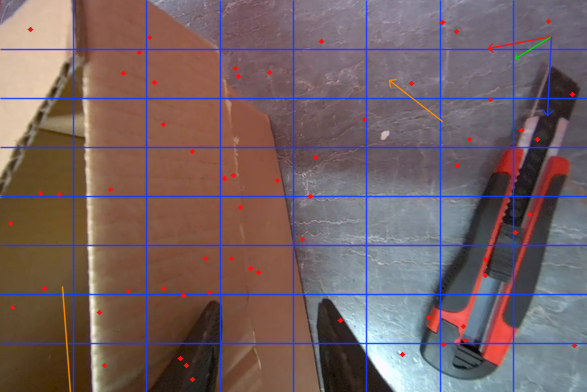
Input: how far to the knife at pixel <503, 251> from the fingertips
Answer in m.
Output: 0.155 m
